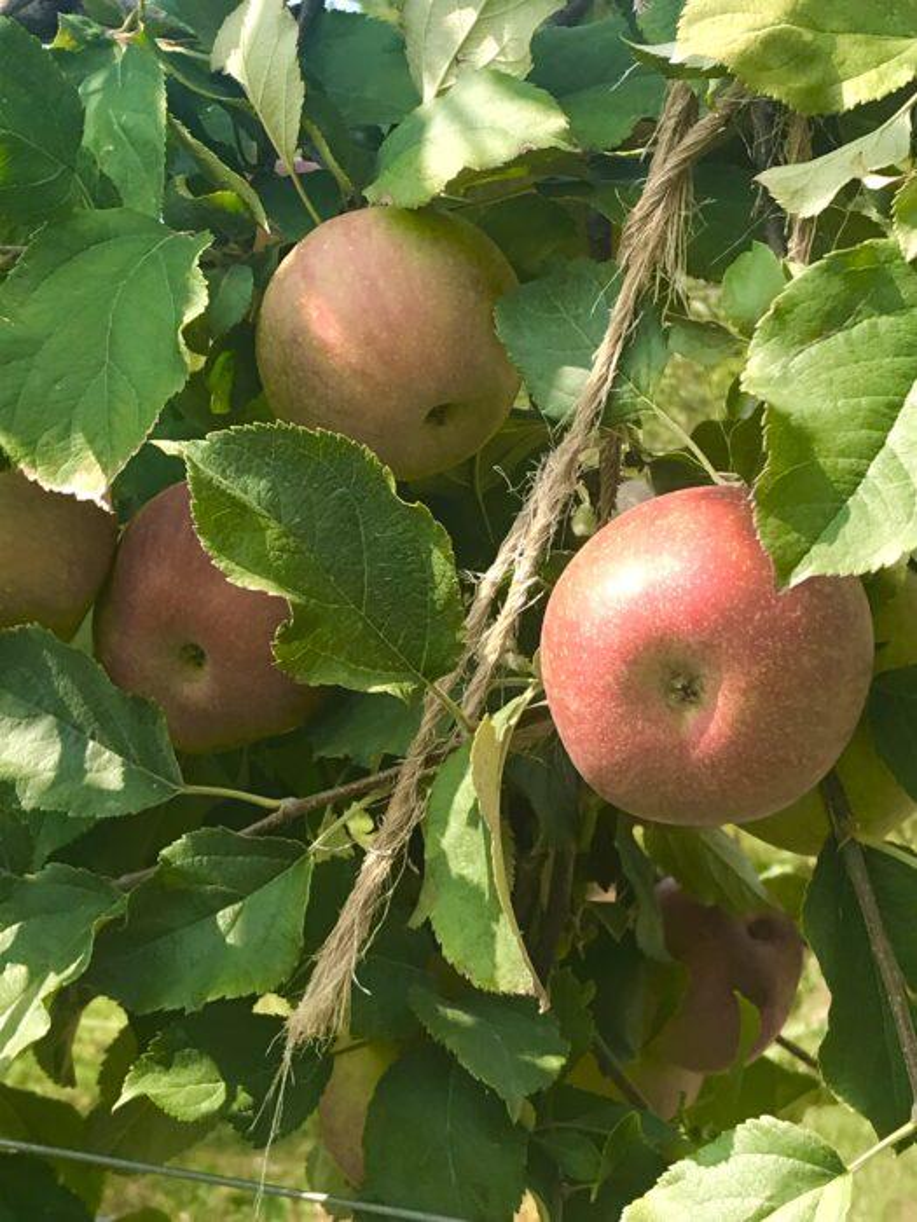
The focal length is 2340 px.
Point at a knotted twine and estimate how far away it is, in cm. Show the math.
Position in the image: (519, 550)
Opposite edges: (282, 1074), (729, 89)
Size in pixels = √((729 - 282)² + (1074 - 89)²) = 1082 px
True size ≈ 26.9 cm
Distance from the camera = focal length · true size / size in pixels = 2340 · 26.9 / 1082 = 58.2 cm
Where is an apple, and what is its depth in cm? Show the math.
Position in the image: (699, 665)
Opposite edges: (584, 547), (814, 781)
Size in pixels = √((814 - 584)² + (781 - 547)²) = 328 px
True size ≈ 7.6 cm
Distance from the camera = focal length · true size / size in pixels = 2340 · 7.6 / 328 = 54.2 cm
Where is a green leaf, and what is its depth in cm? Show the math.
Position in the image: (489, 807)
Opposite edges: (489, 716), (545, 1006)
Size in pixels = √((545 - 489)² + (1006 - 716)²) = 295 px
True size ≈ 6.9 cm
Distance from the camera = focal length · true size / size in pixels = 2340 · 6.9 / 295 = 54.7 cm
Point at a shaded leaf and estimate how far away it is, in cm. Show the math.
Position in the image: (329, 554)
Opposite edges: (213, 435), (441, 672)
Size in pixels = √((441 - 213)² + (672 - 435)²) = 329 px
True size ≈ 7.8 cm
Distance from the camera = focal length · true size / size in pixels = 2340 · 7.8 / 329 = 55.5 cm
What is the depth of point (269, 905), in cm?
58.5
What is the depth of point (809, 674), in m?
0.53
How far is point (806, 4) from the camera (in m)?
0.54
